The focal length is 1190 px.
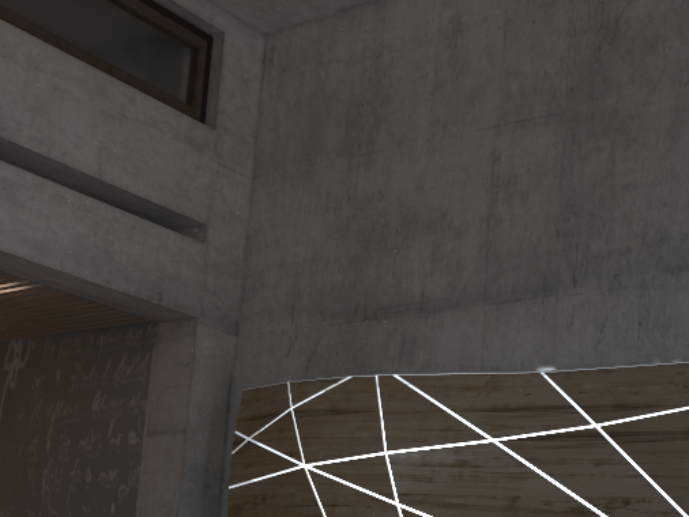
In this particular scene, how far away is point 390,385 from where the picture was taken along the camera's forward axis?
6196mm

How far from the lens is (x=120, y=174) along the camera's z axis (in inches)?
273

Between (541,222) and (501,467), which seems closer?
(501,467)

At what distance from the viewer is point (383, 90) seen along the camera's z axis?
23.5 ft

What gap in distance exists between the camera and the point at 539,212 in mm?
6194

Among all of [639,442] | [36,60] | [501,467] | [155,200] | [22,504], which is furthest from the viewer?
[22,504]

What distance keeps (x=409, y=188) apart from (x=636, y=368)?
1865 millimetres

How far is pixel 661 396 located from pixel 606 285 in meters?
0.67

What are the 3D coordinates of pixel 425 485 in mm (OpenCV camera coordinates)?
(395, 1112, 5895)

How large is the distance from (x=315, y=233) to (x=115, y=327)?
4.76 ft

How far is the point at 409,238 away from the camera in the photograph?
22.1ft

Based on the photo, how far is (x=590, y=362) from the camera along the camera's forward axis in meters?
5.73

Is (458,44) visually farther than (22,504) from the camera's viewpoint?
No

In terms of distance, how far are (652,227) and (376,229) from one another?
1739 millimetres

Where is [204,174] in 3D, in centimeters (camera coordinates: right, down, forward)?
(-81, -46, 741)

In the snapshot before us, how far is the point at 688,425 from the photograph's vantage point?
5257 millimetres

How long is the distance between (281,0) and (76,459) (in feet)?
9.90

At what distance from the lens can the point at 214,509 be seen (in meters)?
7.06

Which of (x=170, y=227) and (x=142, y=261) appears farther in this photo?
(x=170, y=227)

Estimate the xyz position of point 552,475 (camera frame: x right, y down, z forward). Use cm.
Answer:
(98, 101, 558)

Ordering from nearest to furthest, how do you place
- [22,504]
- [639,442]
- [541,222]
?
[639,442], [541,222], [22,504]

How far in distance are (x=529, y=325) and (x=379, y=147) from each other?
1.57 metres

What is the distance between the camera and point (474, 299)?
6.30 metres
